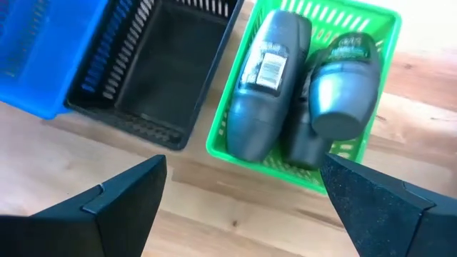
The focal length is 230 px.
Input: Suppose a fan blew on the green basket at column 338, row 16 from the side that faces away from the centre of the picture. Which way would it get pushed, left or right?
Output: Left
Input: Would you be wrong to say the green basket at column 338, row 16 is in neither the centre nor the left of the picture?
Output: No
